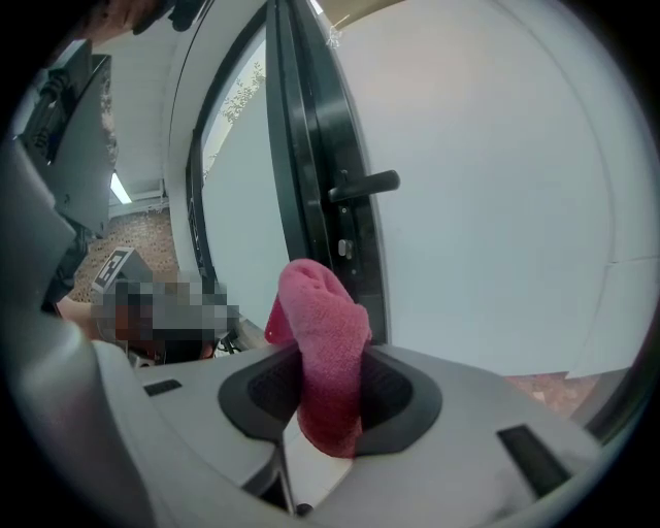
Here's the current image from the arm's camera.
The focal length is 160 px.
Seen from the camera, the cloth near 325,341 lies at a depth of 0.072 m.
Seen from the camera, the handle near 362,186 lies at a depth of 0.224 m.
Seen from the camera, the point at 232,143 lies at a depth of 0.651 m.
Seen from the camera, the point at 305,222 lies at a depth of 0.306 m.
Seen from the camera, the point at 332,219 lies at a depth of 0.288 m.
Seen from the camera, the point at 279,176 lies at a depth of 0.308 m.
